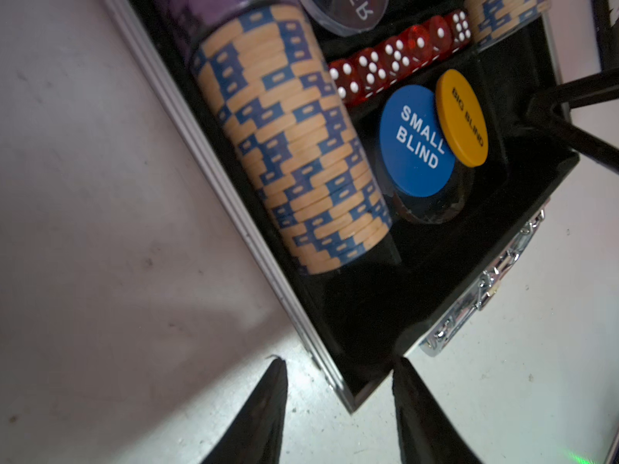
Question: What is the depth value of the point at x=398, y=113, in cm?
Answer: ~11.0 centimetres

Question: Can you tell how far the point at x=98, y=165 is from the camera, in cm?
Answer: ~9.2 centimetres

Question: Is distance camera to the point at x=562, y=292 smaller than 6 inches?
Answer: no

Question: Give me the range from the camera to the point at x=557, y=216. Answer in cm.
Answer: ~20.3 centimetres

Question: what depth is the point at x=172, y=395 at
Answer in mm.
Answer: ~102 millimetres

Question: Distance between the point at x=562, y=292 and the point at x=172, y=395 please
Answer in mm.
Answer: ~296 millimetres

